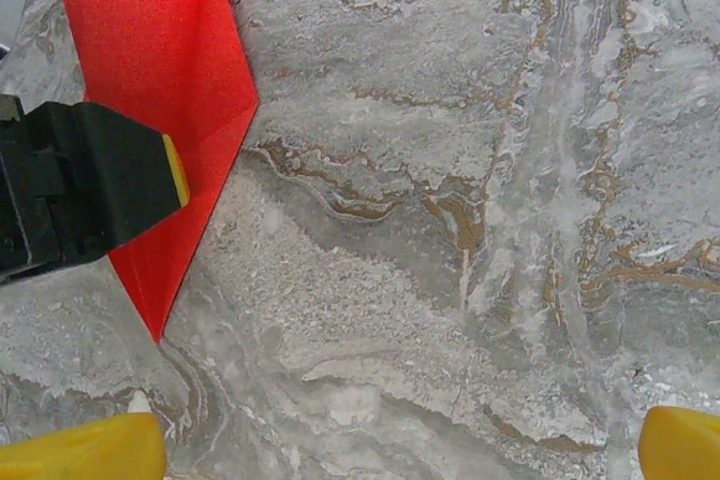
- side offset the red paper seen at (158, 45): 12.9 centimetres left
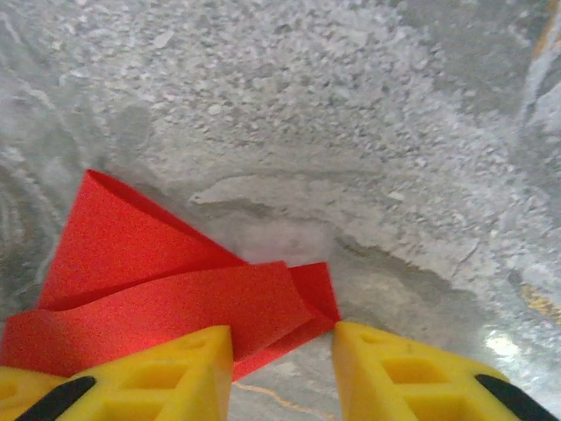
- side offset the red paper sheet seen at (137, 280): 4.2 centimetres left
